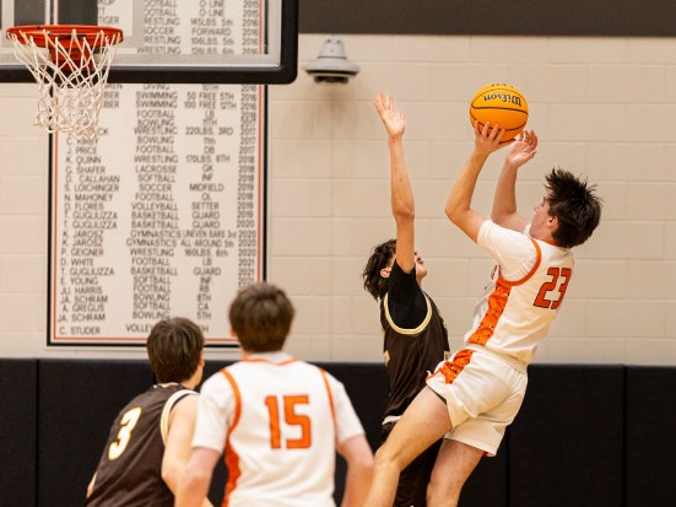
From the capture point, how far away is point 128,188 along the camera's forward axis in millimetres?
13141

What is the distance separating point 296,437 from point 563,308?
670 centimetres

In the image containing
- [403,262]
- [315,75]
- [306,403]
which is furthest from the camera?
[315,75]

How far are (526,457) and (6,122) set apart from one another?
353 centimetres

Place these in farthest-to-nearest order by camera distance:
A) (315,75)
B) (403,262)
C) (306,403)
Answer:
(315,75), (403,262), (306,403)

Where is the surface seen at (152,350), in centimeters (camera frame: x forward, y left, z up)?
(793, 63, -33)

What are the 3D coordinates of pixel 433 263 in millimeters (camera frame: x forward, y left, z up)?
(13223, -546, -56)

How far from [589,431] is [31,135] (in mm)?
3601

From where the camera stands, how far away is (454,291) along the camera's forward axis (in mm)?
13231

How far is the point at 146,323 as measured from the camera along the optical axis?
13235 millimetres

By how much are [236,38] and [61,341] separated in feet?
7.11

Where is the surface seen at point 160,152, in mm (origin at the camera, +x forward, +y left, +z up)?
(13126, 1009, 571)

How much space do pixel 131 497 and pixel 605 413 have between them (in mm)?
5873

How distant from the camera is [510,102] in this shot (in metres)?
10.3

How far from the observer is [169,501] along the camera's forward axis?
25.4ft

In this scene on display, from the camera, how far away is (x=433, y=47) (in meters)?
13.2

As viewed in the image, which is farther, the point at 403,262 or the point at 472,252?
the point at 472,252

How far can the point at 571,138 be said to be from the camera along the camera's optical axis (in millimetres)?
13236

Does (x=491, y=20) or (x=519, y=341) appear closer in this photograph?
(x=519, y=341)

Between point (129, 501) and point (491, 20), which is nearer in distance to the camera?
point (129, 501)

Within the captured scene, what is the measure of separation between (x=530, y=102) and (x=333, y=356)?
184 cm

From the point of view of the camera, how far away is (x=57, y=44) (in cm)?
1020

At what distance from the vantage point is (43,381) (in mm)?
13114
